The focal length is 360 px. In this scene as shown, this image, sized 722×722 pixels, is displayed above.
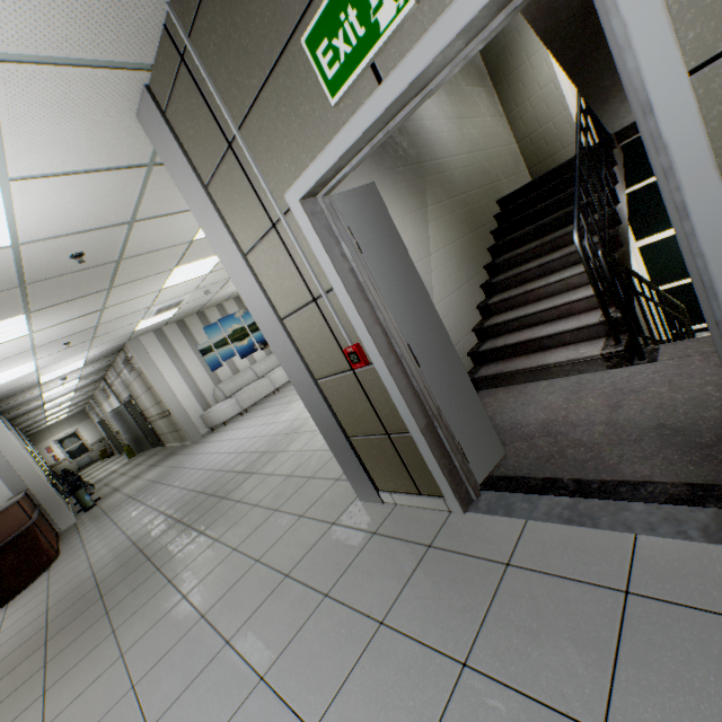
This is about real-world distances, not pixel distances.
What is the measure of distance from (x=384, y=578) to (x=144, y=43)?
3.33m

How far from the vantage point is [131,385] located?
1180 centimetres

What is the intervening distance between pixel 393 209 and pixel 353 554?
3.21m

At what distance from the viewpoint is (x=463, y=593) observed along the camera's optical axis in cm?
177

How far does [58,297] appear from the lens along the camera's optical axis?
15.3 ft

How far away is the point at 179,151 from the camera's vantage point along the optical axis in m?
2.36

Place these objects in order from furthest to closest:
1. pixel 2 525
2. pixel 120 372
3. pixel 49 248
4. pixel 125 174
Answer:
pixel 120 372
pixel 2 525
pixel 49 248
pixel 125 174

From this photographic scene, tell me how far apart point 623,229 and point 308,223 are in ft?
11.4

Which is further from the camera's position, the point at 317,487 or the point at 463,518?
the point at 317,487

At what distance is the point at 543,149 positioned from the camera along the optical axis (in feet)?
20.6

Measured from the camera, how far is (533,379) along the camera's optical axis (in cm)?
345

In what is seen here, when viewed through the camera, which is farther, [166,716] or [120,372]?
[120,372]

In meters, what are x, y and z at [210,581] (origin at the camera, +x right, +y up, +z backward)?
(-1.27, -1.85, -3.03)

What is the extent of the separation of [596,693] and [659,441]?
1387 mm

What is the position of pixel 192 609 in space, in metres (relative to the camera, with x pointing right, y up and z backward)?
(-1.30, -1.92, -2.79)

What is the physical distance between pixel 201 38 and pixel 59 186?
176 cm

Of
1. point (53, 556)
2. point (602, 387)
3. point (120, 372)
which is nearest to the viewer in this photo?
point (602, 387)

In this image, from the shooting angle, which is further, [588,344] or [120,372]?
[120,372]

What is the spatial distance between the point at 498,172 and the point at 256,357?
29.1 ft

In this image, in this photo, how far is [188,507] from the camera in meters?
5.16

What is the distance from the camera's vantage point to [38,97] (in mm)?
2002

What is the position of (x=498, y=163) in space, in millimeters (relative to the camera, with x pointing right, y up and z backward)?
(2191, 3164, -5770)

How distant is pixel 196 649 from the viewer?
2352 millimetres
